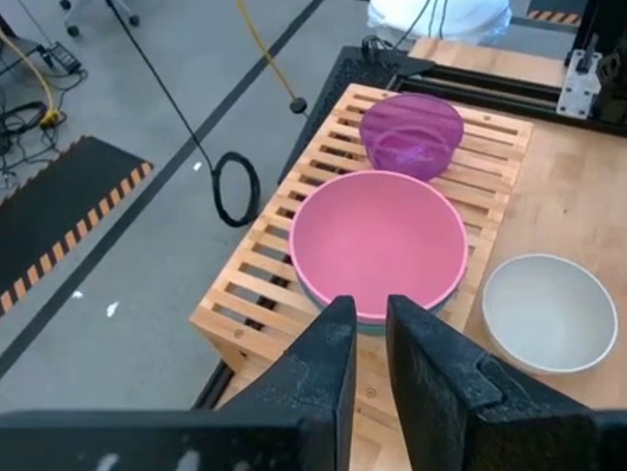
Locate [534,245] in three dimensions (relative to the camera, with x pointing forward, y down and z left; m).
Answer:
(0.642, 0.014, -0.322)

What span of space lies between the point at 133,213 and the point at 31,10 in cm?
195.4

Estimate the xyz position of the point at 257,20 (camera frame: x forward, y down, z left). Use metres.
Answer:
(2.727, -1.292, 0.332)

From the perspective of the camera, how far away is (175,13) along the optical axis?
2.90 meters

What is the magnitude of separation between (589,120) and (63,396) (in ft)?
5.57

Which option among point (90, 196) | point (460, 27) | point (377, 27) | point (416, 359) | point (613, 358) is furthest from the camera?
point (90, 196)

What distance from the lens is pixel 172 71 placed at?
252.7 cm

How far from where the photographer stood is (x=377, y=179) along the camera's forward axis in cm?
42.4

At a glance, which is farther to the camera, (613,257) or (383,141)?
(613,257)

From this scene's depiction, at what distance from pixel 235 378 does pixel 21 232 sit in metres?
1.83

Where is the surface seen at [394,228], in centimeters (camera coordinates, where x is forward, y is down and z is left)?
(43.1, -0.7, -7.8)

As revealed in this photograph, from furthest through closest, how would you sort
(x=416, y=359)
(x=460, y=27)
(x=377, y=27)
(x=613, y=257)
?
1. (x=377, y=27)
2. (x=460, y=27)
3. (x=613, y=257)
4. (x=416, y=359)

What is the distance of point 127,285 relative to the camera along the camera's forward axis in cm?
175.8

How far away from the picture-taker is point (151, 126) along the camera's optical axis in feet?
7.47

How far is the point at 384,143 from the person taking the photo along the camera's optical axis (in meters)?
0.55

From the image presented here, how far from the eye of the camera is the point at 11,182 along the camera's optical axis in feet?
7.16

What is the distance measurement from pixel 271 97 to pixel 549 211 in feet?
6.05

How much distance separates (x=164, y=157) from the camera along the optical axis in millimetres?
2139

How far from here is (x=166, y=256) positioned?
5.942ft

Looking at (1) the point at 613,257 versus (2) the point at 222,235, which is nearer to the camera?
(1) the point at 613,257

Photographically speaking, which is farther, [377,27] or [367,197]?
[377,27]

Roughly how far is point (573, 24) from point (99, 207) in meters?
2.57

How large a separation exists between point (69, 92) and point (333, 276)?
2.66 meters
